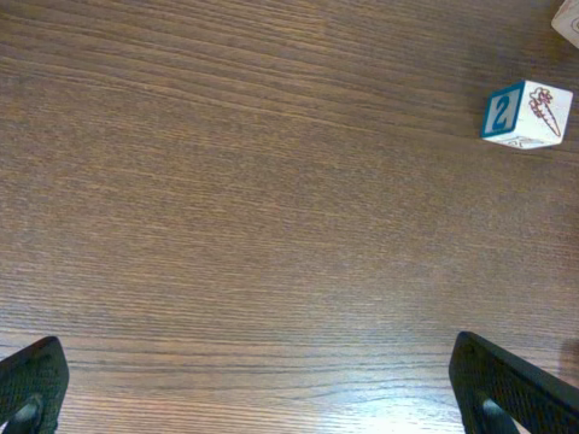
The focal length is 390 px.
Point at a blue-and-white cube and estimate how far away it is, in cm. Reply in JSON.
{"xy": [527, 109], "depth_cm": 21.8}
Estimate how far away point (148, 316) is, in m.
0.229
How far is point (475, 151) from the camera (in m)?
0.248
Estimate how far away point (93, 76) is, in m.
0.219
